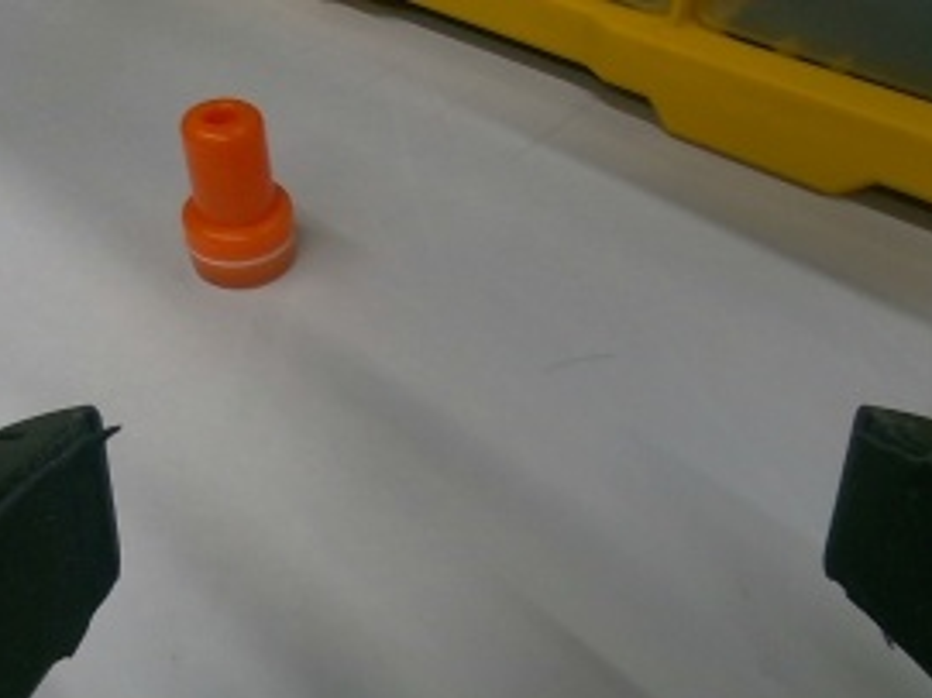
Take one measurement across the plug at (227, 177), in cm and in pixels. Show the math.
True size ≈ 4.0 cm
Edge pixels: (209, 102), (254, 283)
Size in pixels = √((254 − 209)² + (283 − 102)²) = 187 px
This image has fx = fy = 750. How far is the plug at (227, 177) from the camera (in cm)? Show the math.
Depth = focal length × true size / size in pixels = 750 × 4.0 / 187 = 16.0 cm
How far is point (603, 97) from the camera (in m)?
0.23
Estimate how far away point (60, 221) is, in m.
0.19
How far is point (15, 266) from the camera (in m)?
0.18
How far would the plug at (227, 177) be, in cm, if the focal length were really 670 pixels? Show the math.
Depth = focal length × true size / size in pixels = 670 × 4.0 / 187 = 14.3 cm
